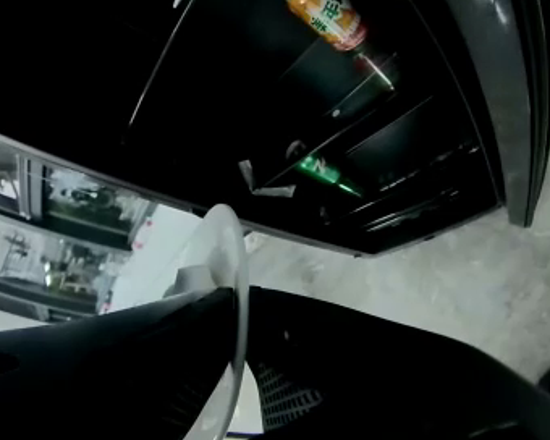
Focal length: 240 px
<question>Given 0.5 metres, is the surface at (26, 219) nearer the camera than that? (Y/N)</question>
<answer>N</answer>
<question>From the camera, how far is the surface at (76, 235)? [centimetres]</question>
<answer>Approximately 121 centimetres.</answer>
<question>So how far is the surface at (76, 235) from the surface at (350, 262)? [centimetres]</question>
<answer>It's about 149 centimetres.</answer>
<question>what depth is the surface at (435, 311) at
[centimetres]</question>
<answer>I'd say 53 centimetres.</answer>
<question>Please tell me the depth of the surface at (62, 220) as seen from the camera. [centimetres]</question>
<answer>It's about 117 centimetres away.</answer>
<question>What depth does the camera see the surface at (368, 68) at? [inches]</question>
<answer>12 inches or so.</answer>
